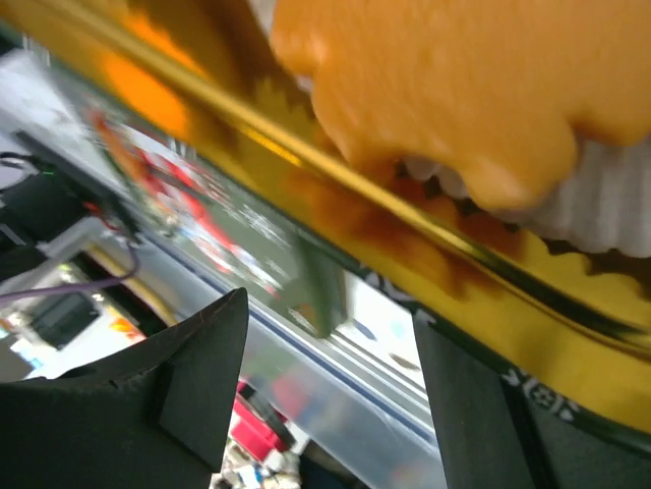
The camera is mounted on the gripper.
Question: Checking: how far is the surface at 8,364 from the surface at 244,463? Give it in cm. Just the number.
Answer: 68.6

Question: Nearer to camera: the surface at 8,364, or the surface at 394,390?
Answer: surface at 394,390

Question: Less than 50 cm from the camera: is that where the surface at 244,463 is?
Answer: Nope

Question: Please compare the surface at 63,457 and the surface at 35,158 and say which is nearer to the camera.
Answer: surface at 63,457

Question: What's the distance from my viewpoint to the surface at 258,383? Give it in cm. Just the number.
Answer: 64.1

Question: Distance of the surface at 324,419 from the lens? Give it in cm. Just the number.
Answer: 46.9

